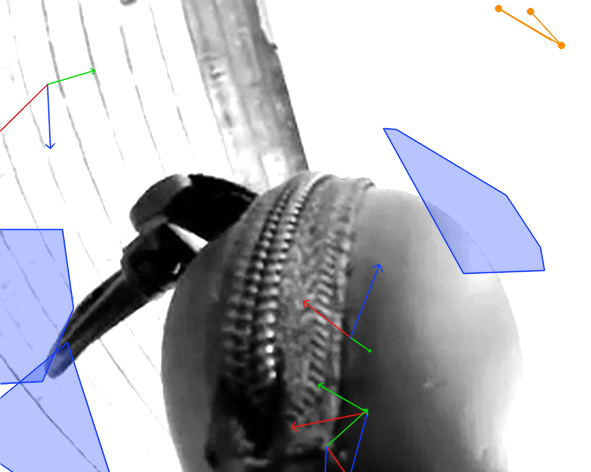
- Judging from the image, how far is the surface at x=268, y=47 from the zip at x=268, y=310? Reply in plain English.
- I'd say 72.7 centimeters.
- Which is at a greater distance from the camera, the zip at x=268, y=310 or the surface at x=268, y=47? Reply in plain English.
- the surface at x=268, y=47
